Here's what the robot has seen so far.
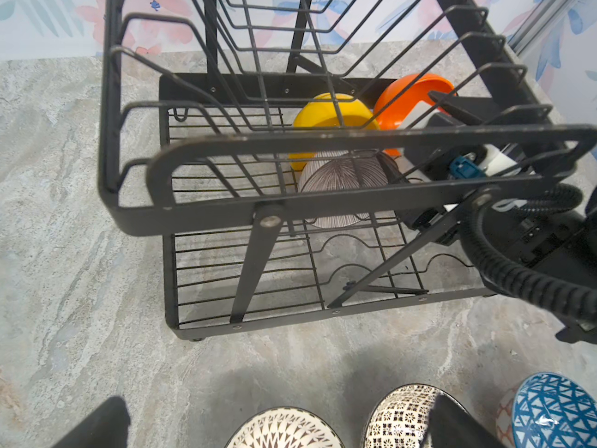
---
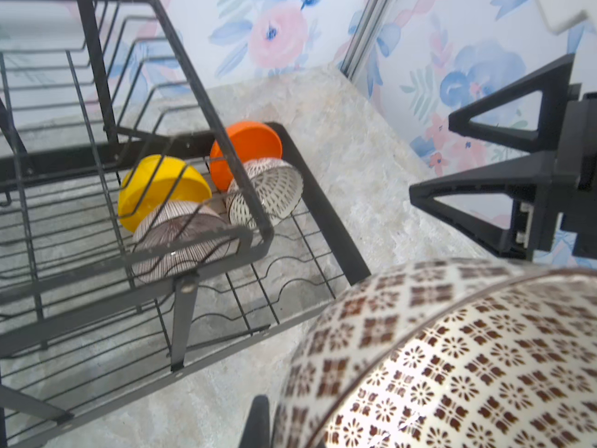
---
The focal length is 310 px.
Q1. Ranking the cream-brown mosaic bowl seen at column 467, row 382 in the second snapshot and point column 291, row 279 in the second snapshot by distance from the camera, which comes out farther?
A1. point column 291, row 279 in the second snapshot

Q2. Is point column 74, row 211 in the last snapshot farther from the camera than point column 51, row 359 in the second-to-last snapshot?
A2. yes

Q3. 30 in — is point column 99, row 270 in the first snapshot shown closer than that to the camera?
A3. yes

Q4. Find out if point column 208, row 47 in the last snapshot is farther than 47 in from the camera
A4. no

